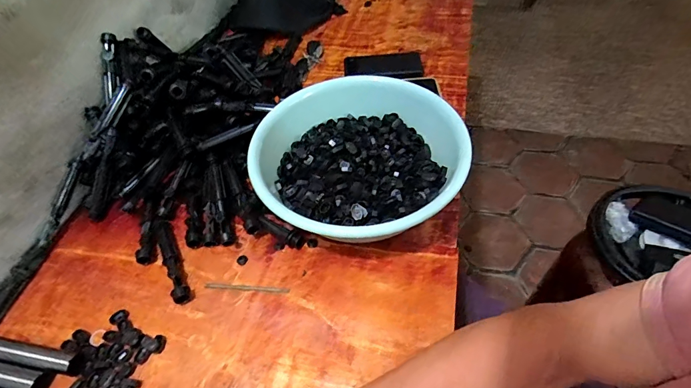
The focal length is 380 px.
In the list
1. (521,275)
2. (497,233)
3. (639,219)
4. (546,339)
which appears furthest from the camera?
(497,233)

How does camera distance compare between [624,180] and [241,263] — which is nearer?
[241,263]

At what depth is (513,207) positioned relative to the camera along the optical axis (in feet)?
4.279

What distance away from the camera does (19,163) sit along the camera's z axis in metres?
0.530

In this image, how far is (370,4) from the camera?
951 mm

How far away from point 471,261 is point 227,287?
878mm

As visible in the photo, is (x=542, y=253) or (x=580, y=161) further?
(x=580, y=161)

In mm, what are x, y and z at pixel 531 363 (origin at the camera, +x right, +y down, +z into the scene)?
(159, 144, 328)

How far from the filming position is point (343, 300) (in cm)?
49.2

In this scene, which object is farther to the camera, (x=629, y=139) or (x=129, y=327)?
(x=629, y=139)

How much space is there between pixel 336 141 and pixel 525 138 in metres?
1.154

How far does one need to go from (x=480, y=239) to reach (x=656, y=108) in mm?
926

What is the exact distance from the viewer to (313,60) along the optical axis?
81.4 cm

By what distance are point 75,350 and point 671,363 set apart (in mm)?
597

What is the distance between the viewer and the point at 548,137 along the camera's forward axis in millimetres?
1488

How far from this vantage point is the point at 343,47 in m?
0.850

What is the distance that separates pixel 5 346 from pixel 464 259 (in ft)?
3.523

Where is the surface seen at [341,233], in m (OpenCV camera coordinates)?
(-0.004, 0.047, 0.454)

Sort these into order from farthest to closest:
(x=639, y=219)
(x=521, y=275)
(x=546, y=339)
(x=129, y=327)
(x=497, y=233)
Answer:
(x=497, y=233), (x=521, y=275), (x=639, y=219), (x=129, y=327), (x=546, y=339)

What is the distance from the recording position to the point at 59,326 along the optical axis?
0.499 meters

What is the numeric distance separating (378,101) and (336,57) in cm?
25.5

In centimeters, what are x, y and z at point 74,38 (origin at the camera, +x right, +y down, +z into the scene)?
(-41.5, -23.8, 58.8)

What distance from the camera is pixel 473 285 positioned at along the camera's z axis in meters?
1.118
